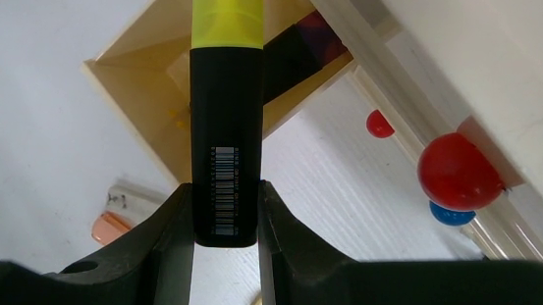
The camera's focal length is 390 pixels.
Operator: Please estimate the fingertips' distance from the highlighter located at (227,14). A rough figure will do.
Robot: 6 cm.
